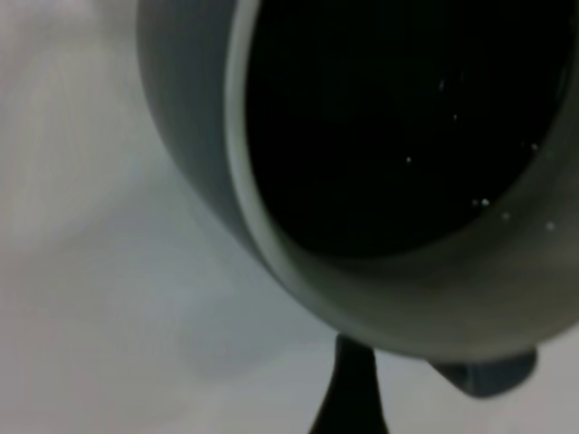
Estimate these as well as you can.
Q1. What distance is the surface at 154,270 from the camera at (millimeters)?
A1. 188 millimeters.

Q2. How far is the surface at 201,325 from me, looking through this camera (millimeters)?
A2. 202 millimeters.

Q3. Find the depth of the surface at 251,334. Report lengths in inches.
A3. 8.3 inches.

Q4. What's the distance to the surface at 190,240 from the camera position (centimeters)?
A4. 18.8 centimeters.

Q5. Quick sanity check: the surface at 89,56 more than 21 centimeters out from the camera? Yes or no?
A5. No.

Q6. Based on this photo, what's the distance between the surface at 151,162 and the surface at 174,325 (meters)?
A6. 0.062 meters.

